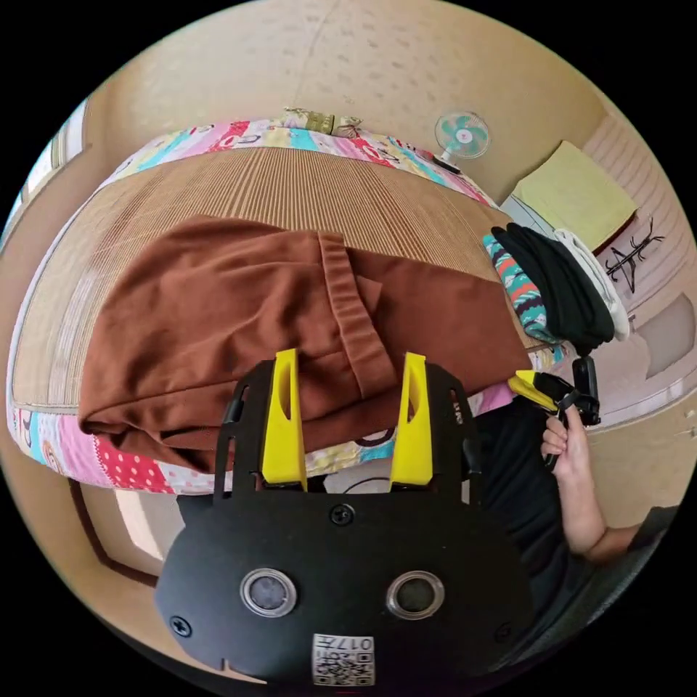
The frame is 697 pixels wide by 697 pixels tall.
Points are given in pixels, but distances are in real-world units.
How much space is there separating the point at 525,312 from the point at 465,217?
503 millimetres

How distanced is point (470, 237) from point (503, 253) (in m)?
0.13

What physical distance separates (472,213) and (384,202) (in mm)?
554

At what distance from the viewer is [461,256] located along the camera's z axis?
505 mm

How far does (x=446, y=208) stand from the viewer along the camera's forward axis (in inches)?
24.86

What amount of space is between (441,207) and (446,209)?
2.1 centimetres

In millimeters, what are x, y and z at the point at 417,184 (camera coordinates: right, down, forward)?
(282, -737, 666)

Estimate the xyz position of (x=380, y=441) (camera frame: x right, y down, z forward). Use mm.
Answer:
(38, 111, 252)

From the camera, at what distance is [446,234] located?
1.746 ft

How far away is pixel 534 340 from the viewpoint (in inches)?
18.09

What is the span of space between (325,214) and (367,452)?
484mm

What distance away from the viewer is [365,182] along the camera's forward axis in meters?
0.54

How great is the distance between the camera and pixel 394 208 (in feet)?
1.66

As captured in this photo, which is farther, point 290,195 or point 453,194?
point 453,194

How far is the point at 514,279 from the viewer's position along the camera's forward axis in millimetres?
479

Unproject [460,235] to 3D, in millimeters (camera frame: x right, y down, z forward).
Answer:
(370, -408, 563)

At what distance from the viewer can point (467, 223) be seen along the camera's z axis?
0.63m

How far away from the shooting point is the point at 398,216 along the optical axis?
1.607 feet

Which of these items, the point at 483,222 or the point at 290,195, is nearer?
the point at 290,195

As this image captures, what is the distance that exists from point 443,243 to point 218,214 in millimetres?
582
